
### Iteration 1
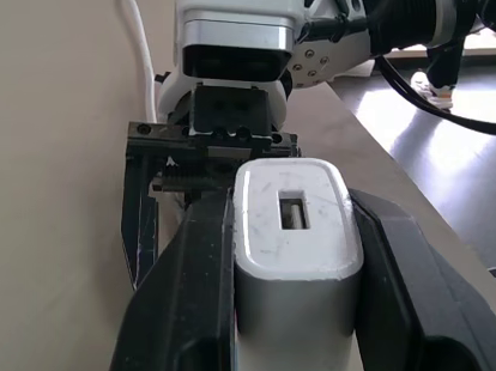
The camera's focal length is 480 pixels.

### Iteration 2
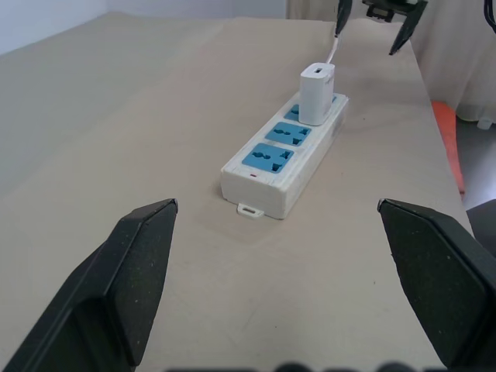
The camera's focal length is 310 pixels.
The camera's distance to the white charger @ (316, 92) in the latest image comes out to twenty-six centimetres.
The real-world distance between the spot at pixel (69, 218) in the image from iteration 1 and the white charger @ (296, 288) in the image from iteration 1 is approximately twenty-one centimetres.
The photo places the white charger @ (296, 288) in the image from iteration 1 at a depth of eight centimetres.
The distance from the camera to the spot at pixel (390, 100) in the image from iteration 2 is thirty-nine centimetres.
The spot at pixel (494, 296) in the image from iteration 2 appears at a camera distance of six centimetres.
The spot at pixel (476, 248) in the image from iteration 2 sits seven centimetres from the camera.
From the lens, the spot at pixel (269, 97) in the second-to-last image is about twenty-three centimetres away.
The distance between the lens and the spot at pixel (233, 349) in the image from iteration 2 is seventeen centimetres.
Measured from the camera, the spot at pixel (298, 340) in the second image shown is seventeen centimetres away.
